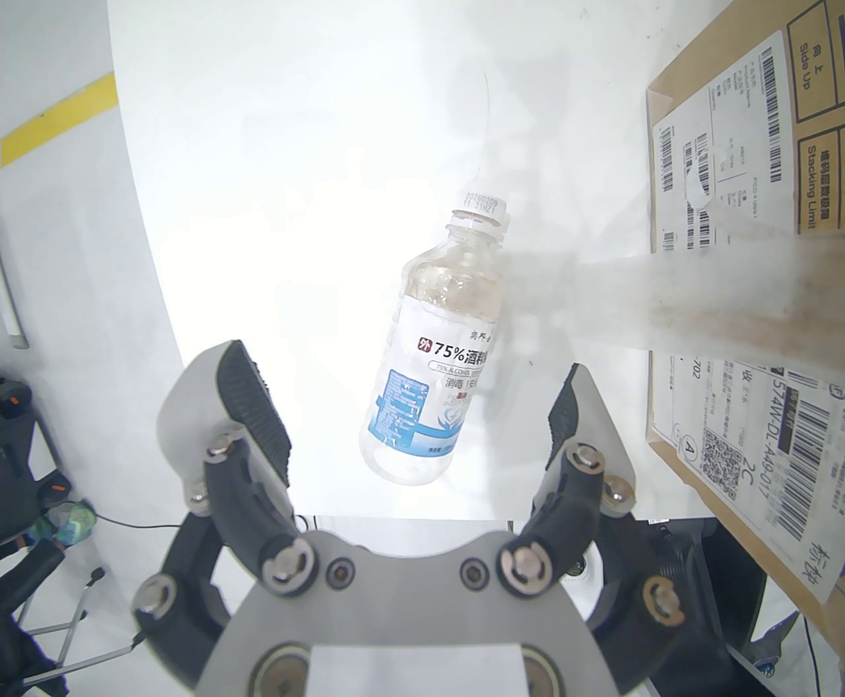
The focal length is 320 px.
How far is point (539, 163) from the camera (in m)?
0.195
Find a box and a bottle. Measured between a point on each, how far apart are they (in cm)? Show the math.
Box: at (746, 446), depth ≈ 12.6 cm
Bottle: at (441, 334), depth ≈ 16.9 cm
Gap across the image ≈ 13.9 cm
Depth gap = 16.9 - 12.6 = 4.3 cm
Straight-line distance = √(gap across the image² + depth gap²) = √(13.9² + 4.3²) = 14.5 cm
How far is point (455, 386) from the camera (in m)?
0.179
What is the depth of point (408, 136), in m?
0.203
